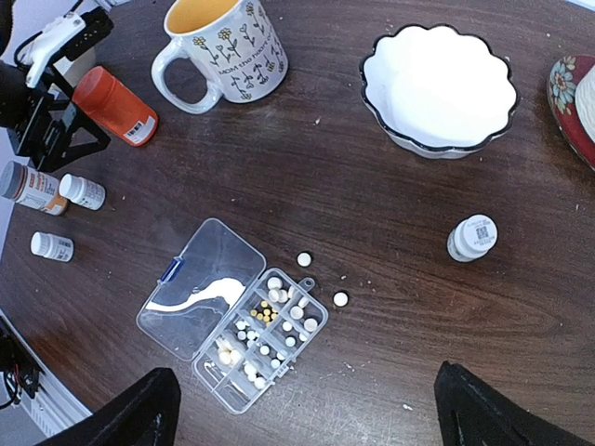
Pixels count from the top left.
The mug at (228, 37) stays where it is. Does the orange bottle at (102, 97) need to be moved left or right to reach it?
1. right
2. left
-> 1.
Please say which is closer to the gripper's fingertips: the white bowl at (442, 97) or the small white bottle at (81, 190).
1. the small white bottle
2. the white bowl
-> 2.
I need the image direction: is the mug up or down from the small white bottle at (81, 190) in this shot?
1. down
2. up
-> 2.
